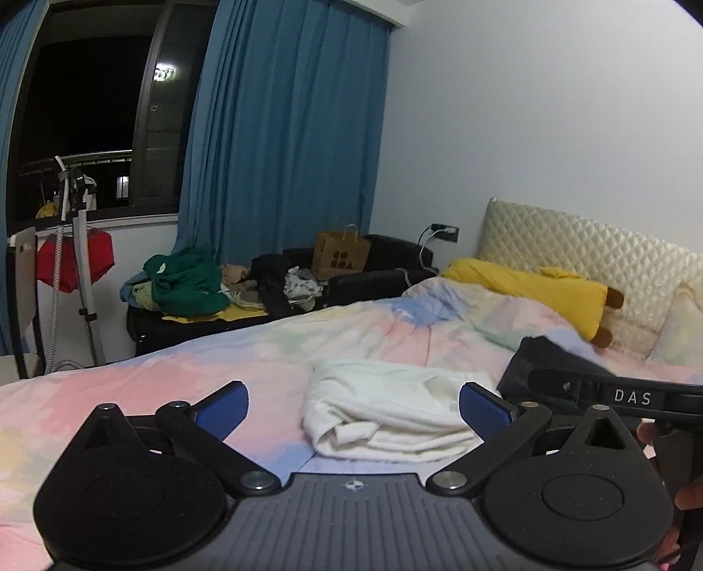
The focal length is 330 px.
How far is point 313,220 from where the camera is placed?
7.341ft

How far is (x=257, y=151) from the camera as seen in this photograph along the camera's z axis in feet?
6.031

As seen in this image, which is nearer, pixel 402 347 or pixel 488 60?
pixel 402 347

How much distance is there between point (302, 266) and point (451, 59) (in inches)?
72.79

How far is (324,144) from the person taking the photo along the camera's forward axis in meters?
2.060

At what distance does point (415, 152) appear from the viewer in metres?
2.108

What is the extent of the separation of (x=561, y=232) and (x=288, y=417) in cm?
157.4

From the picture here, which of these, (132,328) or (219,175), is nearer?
(132,328)

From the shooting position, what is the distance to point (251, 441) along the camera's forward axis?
52.1cm

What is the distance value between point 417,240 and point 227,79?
1.655 metres

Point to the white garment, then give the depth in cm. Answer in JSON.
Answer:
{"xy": [387, 409], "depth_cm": 62.3}

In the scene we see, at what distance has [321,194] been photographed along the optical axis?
218.5 centimetres

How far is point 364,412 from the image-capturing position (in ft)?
2.001

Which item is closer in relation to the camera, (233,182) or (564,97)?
(564,97)

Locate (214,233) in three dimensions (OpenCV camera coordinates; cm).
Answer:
(-85.0, -43.0, 188.6)

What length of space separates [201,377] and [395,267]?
5.396 ft

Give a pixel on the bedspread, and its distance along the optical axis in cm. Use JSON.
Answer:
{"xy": [132, 387], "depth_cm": 61.0}

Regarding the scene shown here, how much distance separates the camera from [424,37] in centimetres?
187.9

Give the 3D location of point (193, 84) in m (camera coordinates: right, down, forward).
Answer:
(-1.051, -1.449, 1.640)
